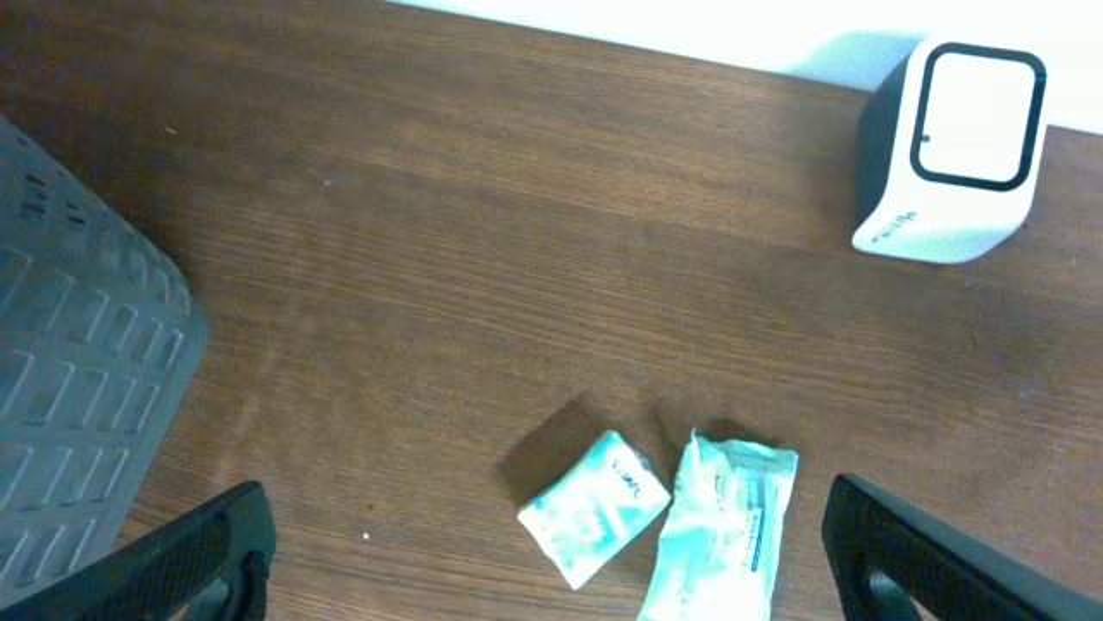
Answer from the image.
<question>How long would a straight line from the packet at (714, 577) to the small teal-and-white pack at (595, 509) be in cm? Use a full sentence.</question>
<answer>The actual distance between the packet at (714, 577) and the small teal-and-white pack at (595, 509) is close to 7.2 centimeters.</answer>
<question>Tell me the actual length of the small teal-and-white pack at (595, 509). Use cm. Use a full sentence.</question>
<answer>Based on the photo, the length of the small teal-and-white pack at (595, 509) is estimated at 7.7 centimeters.</answer>
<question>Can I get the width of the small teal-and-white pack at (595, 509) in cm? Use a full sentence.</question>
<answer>The real-world width of the small teal-and-white pack at (595, 509) is close to 5.1 centimeters.</answer>
